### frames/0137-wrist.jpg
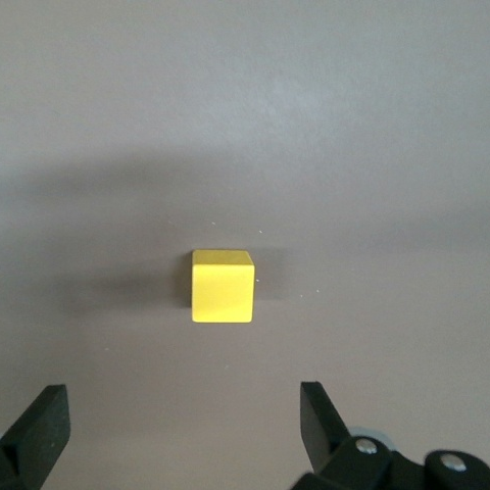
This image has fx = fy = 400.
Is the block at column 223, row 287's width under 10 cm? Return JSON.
{"answer": true}
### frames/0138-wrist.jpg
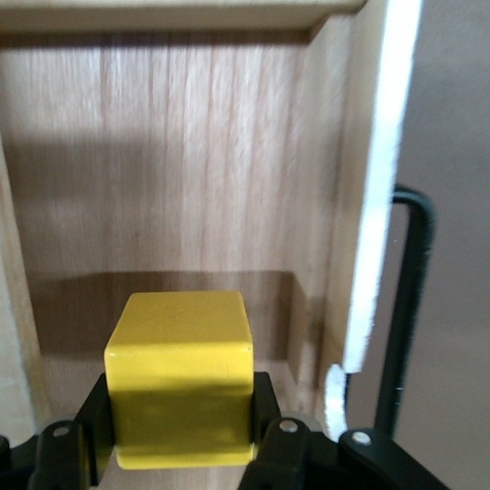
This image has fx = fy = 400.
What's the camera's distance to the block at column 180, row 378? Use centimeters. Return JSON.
{"answer_cm": 13.2}
